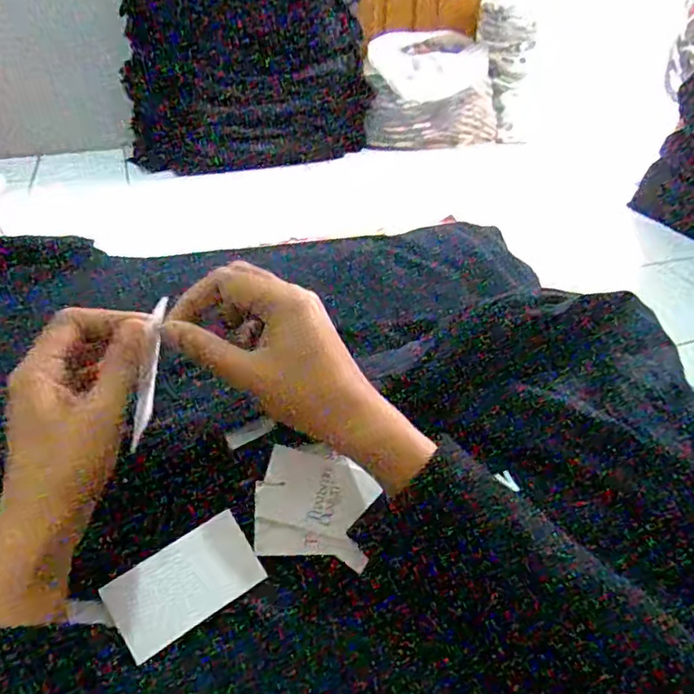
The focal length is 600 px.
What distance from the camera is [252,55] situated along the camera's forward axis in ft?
5.474

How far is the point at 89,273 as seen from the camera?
53.3 cm

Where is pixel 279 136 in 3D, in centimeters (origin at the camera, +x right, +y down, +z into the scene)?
(-20.1, -63.1, 178.9)

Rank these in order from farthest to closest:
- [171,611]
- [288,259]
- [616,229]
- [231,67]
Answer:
1. [231,67]
2. [616,229]
3. [288,259]
4. [171,611]

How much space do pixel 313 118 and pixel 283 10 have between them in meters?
0.285

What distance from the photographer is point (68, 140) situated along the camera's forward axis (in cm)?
171.3

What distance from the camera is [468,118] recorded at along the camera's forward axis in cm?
171.0

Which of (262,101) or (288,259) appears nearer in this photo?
(288,259)

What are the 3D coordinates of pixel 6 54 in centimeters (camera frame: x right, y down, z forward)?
(-90.2, -77.3, 157.7)

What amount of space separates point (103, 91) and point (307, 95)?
56.7 centimetres

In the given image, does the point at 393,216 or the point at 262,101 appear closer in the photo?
the point at 393,216

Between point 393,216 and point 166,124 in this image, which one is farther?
point 166,124

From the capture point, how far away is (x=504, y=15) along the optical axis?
162.0 cm

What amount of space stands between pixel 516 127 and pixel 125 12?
1096 millimetres

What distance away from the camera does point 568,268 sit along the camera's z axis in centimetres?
137.9

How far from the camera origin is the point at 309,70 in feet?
5.567

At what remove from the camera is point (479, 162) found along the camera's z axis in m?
1.697

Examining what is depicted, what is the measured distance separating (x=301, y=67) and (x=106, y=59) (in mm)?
527

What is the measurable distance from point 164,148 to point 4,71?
17.22 inches

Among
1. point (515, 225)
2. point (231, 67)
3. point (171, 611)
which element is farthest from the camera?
point (231, 67)

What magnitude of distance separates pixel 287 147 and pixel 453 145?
49.8 cm

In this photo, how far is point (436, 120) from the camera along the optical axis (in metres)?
1.705

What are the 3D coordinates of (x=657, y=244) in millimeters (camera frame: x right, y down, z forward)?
(642, -213, 1235)
